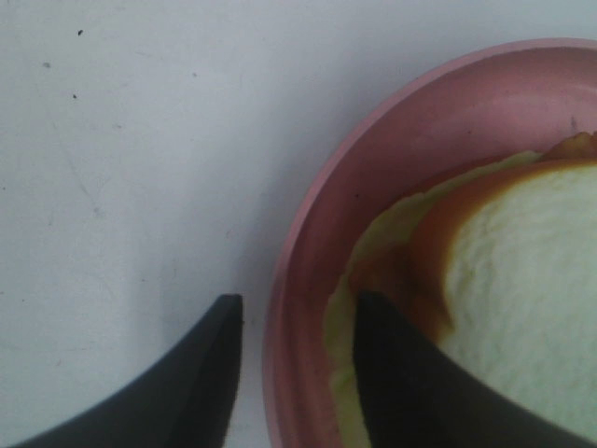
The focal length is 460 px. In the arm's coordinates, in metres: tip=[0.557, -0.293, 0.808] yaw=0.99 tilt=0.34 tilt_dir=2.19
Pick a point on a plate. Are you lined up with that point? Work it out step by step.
Plate: pixel (307, 233)
Going straight down, the gripper lands at: (285, 299)
Gap right in the picture ≈ 0.008 m
Gap up in the picture ≈ 0.021 m
Picture right, in the arm's axes = (cos(yaw), sin(yaw)) = (cos(0.99), sin(0.99)) = (0.549, 0.836)
Picture up, in the arm's axes = (-sin(yaw), cos(yaw)) = (-0.836, 0.549)
Move = gap right × picture right + gap up × picture up = 0.008 × (0.549, 0.836) + 0.021 × (-0.836, 0.549) = (-0.013, 0.018) m
New position = tip + move = (0.557, -0.293) + (-0.013, 0.018) = (0.544, -0.275) m
Length of the move = √((-0.013)² + 0.018²) = 0.022 m
Lined up (within 0.02 m)? 0.022 ≥ 0.02, so no
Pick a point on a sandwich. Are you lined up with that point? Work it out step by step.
Sandwich: pixel (522, 279)
Going straight down, the gripper lands at: (285, 299)
Gap right in the picture ≈ 0.066 m
Gap up in the picture ≈ 0.010 m
Picture right, in the arm's axes = (cos(yaw), sin(yaw)) = (cos(0.99), sin(0.99)) = (0.549, 0.836)
Picture up, in the arm's axes = (-sin(yaw), cos(yaw)) = (-0.836, 0.549)
Move = gap right × picture right + gap up × picture up = 0.066 × (0.549, 0.836) + 0.010 × (-0.836, 0.549) = (0.028, 0.061) m
New position = tip + move = (0.557, -0.293) + (0.028, 0.061) = (0.585, -0.232) m
Length of the move = √(0.028² + 0.061²) = 0.067 m
Lined up (within 0.02 m)? 0.067 ≥ 0.02, so no
